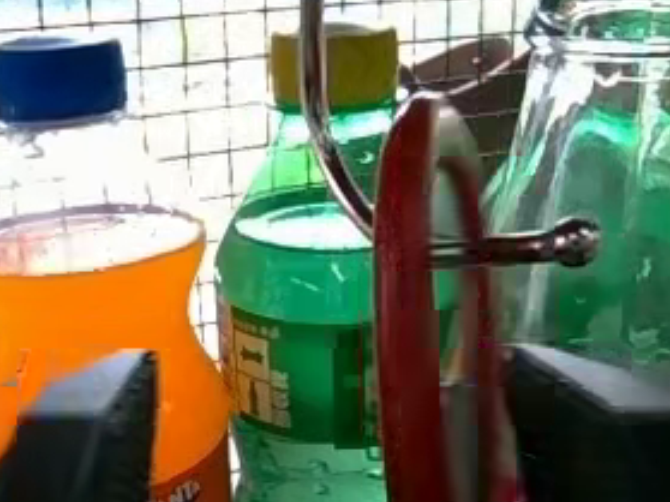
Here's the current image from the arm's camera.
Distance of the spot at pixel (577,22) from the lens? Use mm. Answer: 139mm
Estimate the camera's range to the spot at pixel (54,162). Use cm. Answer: 20.4cm
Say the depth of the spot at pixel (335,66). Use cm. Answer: 21.9cm
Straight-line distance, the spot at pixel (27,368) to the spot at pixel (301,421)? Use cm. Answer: 6.8cm
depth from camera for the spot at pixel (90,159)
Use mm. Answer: 209mm
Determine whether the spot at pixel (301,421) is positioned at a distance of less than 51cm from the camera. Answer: Yes
